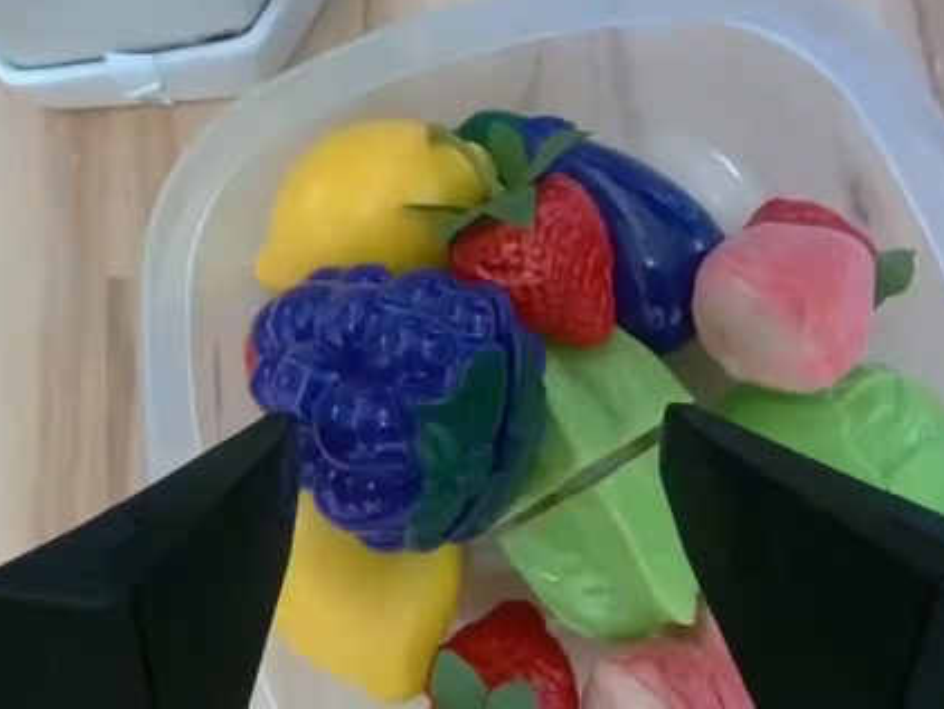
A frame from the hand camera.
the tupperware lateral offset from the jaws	75 millimetres right
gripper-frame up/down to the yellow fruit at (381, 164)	33 millimetres up
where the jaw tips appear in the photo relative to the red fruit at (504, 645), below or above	above
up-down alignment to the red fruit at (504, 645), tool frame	54 millimetres down
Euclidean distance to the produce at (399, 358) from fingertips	17 millimetres
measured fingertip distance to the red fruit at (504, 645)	57 millimetres
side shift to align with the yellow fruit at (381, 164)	16 millimetres left
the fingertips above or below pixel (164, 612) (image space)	above
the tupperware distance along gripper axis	110 millimetres
